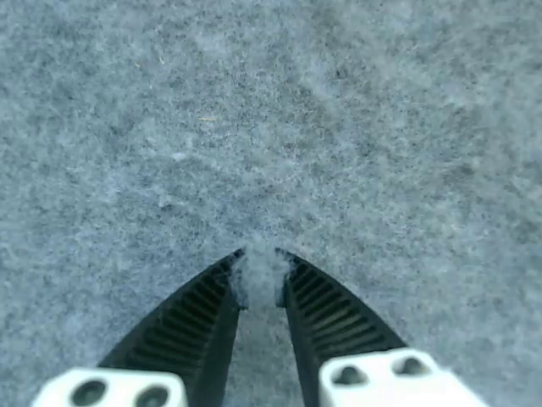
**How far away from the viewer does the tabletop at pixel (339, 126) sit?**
The camera sees the tabletop at pixel (339, 126) at a depth of 13.1 centimetres.

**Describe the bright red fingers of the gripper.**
The fingers are black, not red.

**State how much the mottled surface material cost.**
I can't tell what it cost from a photo.

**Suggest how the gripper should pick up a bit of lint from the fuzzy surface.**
Pinch it gently with the fingertips.

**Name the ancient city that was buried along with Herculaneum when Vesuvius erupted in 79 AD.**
Pompeii was buried along with Herculaneum in that eruption.

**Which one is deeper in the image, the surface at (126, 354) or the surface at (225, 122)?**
Given the surface at (225, 122) and the surface at (126, 354), the farther one from the lens is the surface at (225, 122).

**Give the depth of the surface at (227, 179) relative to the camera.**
From the look of it, the surface at (227, 179) is 13.3 centimetres from the camera.

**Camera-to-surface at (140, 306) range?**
In camera coordinates, the surface at (140, 306) has a depth of 13.4 centimetres.

